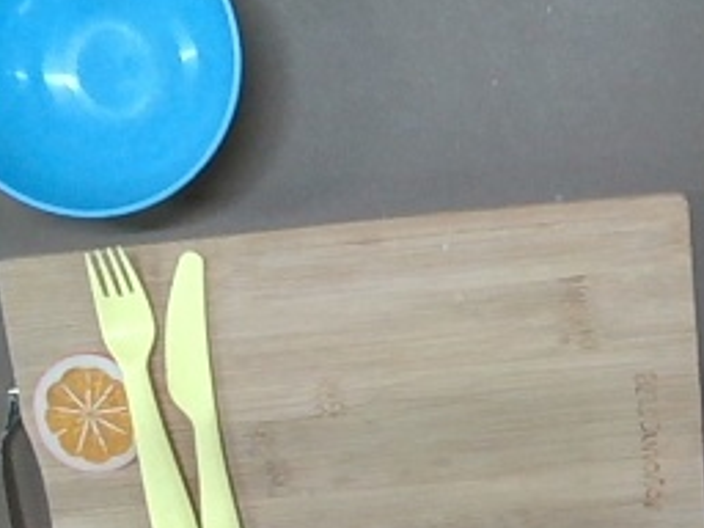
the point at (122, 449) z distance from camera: 52.8cm
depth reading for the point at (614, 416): 50.2cm
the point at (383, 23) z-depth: 51.5cm
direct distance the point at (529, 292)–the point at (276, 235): 12.2cm
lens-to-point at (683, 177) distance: 50.3cm
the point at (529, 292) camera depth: 50.3cm
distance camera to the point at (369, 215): 52.2cm
